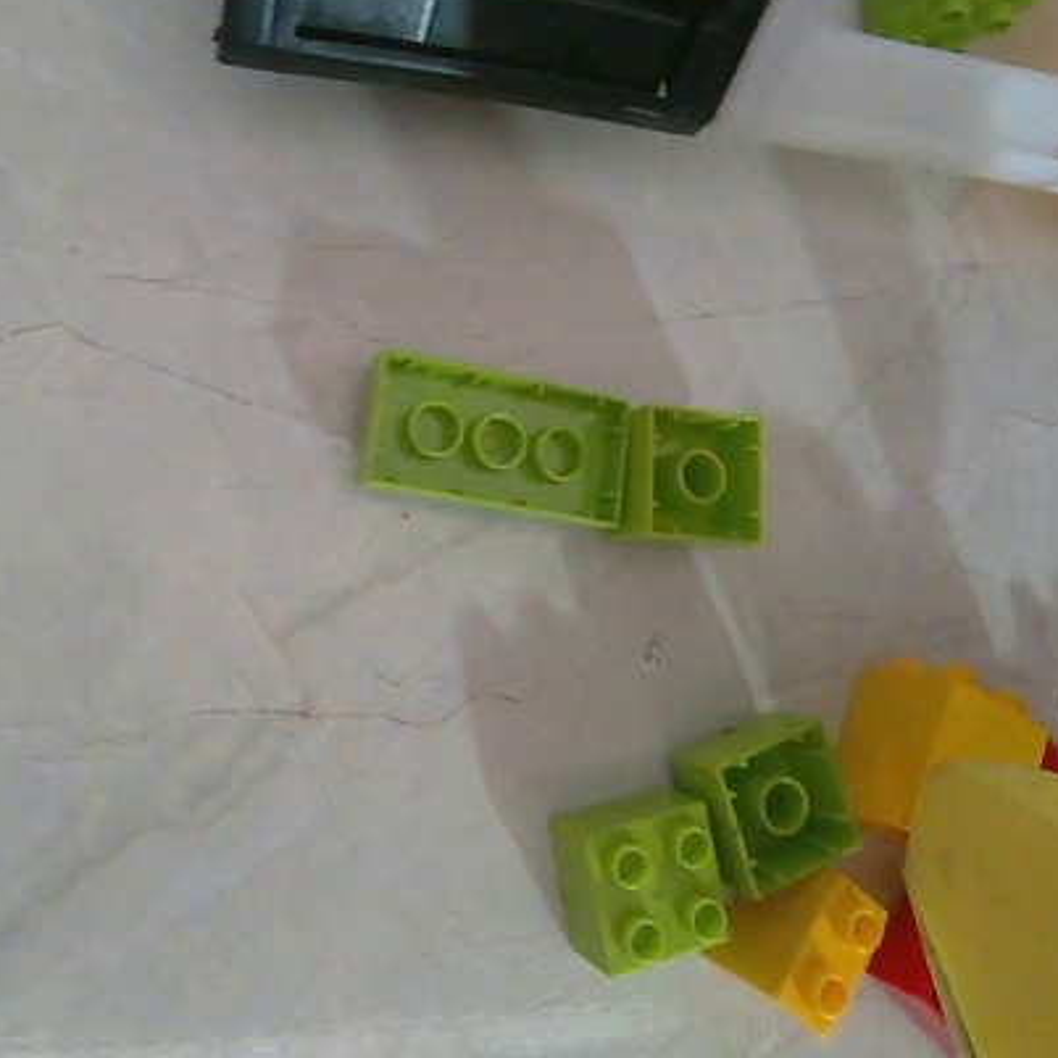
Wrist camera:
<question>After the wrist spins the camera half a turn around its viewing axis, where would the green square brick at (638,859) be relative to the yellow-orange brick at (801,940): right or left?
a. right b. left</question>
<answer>a</answer>
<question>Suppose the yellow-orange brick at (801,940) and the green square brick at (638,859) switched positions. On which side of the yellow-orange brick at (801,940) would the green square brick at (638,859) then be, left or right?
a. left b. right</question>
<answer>b</answer>
